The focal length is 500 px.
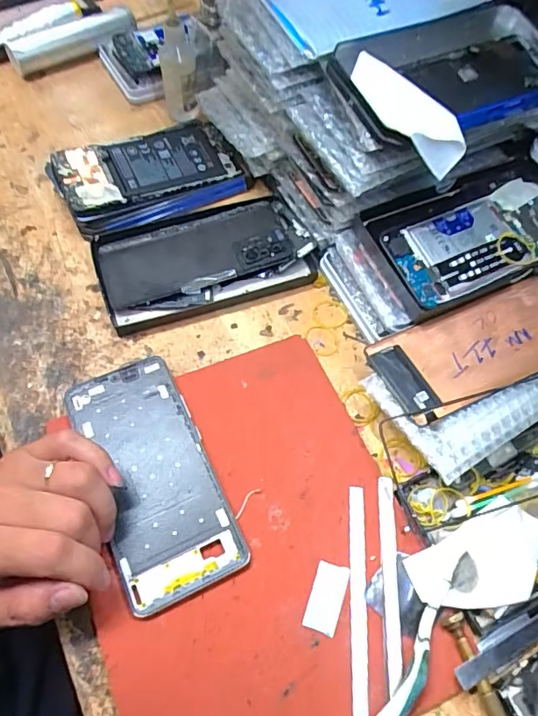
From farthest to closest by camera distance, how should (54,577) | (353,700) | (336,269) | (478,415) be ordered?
(336,269), (478,415), (353,700), (54,577)

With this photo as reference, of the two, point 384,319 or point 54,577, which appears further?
point 384,319

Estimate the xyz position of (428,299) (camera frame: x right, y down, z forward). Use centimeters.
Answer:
(11.9, -4.3, 37.1)

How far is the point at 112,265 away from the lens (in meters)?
0.419

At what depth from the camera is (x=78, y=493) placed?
27.7 centimetres

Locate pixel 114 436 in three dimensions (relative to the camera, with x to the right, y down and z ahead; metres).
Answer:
(-0.106, 0.054, 0.341)

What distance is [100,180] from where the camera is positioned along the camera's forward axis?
17.12 inches

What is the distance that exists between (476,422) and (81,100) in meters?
0.492

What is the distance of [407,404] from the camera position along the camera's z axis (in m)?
0.339

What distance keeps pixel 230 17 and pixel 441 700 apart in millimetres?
486

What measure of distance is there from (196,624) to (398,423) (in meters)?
0.177

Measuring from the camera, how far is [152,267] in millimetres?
418

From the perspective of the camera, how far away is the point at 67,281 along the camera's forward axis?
1.353 feet

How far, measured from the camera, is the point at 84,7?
54.6cm

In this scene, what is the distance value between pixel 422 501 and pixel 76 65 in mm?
550

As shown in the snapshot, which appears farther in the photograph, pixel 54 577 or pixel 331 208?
pixel 331 208

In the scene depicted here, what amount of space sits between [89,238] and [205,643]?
325 mm

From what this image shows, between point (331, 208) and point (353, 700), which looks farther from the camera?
point (331, 208)

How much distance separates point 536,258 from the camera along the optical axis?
0.391m

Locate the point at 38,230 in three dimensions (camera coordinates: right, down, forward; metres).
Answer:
(-0.201, -0.111, 0.434)

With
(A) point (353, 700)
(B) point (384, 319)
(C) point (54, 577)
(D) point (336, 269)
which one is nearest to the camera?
(C) point (54, 577)

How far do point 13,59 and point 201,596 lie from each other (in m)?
0.550

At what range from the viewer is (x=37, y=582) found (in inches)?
10.32
